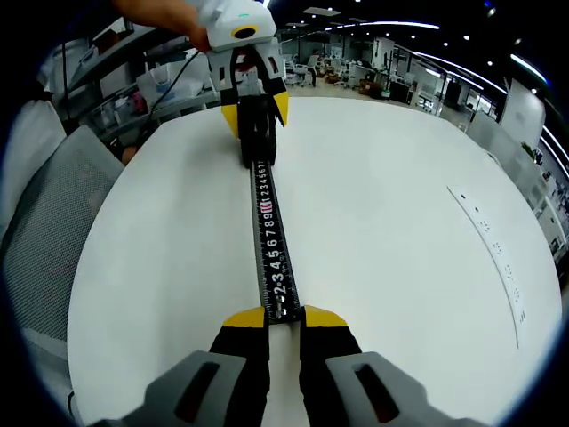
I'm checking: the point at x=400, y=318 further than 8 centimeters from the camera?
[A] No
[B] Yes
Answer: B
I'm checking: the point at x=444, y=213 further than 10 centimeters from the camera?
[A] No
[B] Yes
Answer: B
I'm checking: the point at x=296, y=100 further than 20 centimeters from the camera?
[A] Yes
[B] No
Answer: A
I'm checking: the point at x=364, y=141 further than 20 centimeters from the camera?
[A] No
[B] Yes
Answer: B
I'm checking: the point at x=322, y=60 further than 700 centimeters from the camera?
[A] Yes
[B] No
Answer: B
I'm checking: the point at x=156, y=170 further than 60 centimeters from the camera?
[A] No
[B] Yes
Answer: A
